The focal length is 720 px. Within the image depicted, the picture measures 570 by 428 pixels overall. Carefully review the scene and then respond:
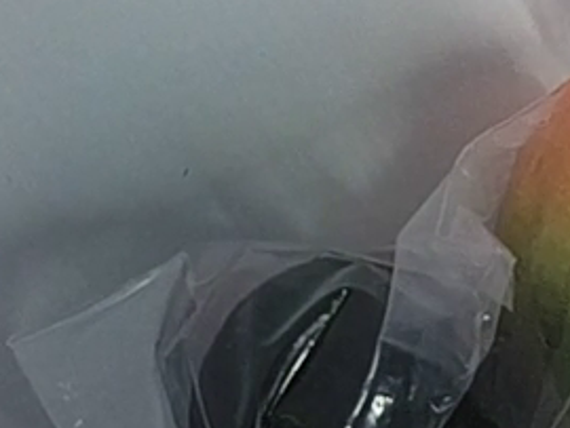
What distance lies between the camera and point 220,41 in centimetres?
16.2

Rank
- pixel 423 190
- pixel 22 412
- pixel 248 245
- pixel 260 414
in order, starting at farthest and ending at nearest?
pixel 423 190
pixel 248 245
pixel 22 412
pixel 260 414

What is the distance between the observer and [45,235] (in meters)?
0.145

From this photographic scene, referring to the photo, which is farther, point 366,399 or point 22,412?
point 22,412

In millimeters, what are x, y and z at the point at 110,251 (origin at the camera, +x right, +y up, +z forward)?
(-37, -8, 151)

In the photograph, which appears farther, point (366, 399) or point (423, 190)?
point (423, 190)

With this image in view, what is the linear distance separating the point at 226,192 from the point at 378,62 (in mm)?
53

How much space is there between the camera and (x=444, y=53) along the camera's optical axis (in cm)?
18.8

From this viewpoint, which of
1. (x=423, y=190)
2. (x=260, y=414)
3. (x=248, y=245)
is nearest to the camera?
(x=260, y=414)

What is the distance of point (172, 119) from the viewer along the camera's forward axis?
0.516ft

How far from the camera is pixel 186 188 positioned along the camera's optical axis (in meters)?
0.158

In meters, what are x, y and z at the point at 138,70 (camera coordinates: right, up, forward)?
(-0.032, 0.032, 0.154)

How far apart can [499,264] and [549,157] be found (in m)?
0.028

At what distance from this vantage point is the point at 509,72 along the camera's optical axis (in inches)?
7.77

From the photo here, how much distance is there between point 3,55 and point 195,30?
4.4 cm

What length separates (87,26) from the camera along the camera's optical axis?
0.150 meters

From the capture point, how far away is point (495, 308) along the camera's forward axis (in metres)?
0.143

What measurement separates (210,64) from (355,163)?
0.141 ft

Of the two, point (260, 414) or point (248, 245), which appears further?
point (248, 245)

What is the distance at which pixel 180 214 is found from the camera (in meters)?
0.157

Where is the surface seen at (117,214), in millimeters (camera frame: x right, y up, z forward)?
(-36, 0, 152)

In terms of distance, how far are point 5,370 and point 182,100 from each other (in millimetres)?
71
